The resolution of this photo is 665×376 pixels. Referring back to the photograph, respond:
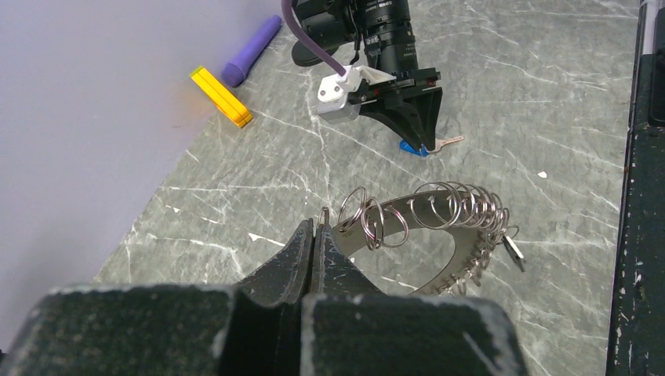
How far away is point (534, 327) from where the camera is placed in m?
0.31

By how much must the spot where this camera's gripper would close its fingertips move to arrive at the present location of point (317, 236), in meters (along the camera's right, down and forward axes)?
(0.001, 0.000, -0.024)

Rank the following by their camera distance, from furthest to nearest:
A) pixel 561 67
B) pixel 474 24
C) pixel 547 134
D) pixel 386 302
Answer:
1. pixel 474 24
2. pixel 561 67
3. pixel 547 134
4. pixel 386 302

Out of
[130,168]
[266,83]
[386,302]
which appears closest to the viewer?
[386,302]

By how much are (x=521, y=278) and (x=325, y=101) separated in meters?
0.27

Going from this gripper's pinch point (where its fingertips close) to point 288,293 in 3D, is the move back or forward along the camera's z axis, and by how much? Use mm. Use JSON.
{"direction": "back", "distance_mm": 73}

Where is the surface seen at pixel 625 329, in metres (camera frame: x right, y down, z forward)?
(0.253, 0.120, 0.288)

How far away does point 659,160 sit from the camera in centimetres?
34.9

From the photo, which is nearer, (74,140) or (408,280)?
(408,280)

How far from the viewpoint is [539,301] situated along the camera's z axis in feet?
1.06

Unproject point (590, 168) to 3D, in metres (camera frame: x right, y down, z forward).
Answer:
(0.288, -0.025, 0.373)

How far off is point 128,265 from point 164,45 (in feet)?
1.33

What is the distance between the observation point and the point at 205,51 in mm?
704

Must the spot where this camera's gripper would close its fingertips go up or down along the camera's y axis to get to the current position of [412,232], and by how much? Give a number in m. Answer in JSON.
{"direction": "down", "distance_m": 0.034}

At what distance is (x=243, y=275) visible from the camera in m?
0.47

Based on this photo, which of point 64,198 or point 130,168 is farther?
point 130,168

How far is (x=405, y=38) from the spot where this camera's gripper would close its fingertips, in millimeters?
301

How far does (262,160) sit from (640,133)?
0.51 metres

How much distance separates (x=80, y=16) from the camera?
1.698 ft

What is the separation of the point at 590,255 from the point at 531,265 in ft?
0.17

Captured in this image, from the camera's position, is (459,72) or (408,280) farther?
(459,72)

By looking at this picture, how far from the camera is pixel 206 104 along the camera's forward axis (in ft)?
2.39

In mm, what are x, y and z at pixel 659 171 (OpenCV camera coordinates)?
(335, -19, 343)

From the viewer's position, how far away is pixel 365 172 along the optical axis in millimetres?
490

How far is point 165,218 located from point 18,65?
0.30 meters

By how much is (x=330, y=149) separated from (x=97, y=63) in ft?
1.33

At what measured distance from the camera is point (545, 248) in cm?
34.6
